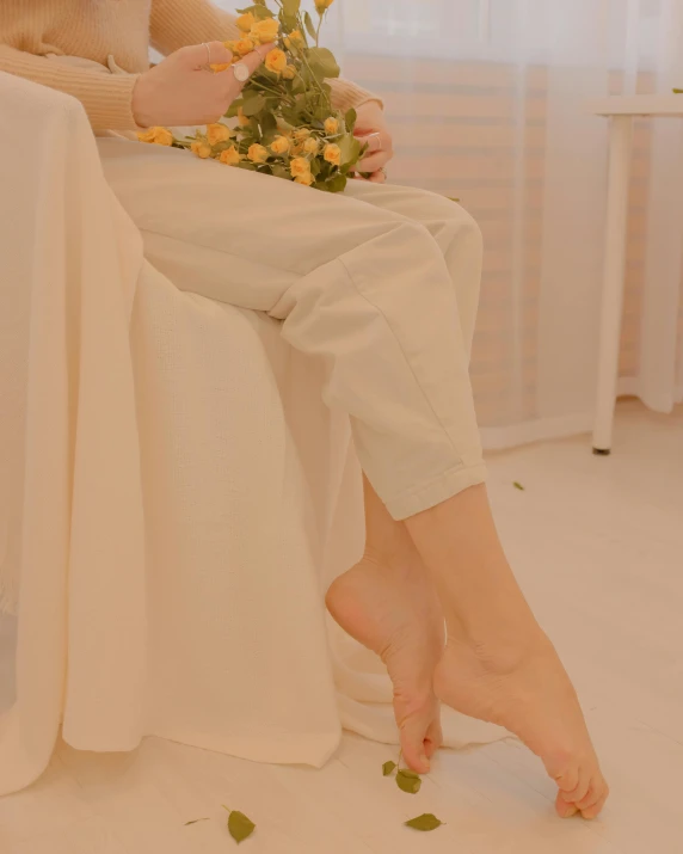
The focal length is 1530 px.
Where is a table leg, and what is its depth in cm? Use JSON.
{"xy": [613, 281], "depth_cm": 309.7}
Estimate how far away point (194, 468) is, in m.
1.852
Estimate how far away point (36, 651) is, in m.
1.820
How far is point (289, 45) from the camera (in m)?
1.975
